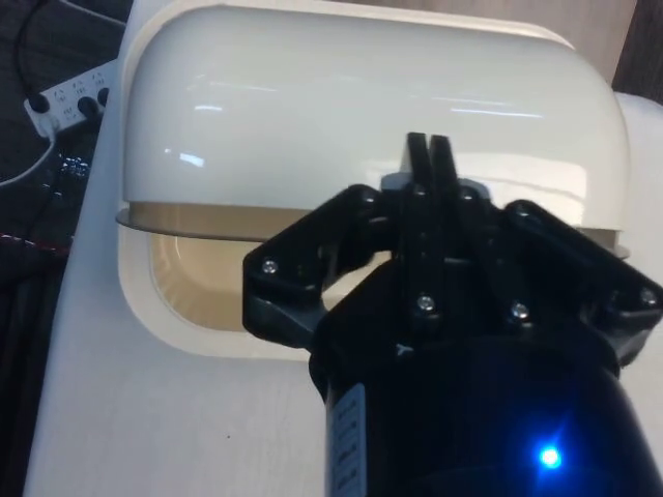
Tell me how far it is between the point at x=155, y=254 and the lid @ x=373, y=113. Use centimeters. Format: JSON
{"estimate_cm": 21.7}
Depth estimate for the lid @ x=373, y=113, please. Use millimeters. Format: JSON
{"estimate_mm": 340}
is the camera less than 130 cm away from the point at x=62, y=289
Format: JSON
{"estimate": true}
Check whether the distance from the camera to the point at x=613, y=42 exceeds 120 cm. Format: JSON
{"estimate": false}
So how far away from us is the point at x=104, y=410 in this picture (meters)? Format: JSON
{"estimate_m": 0.612}
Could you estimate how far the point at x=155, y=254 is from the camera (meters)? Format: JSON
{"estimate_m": 0.474}
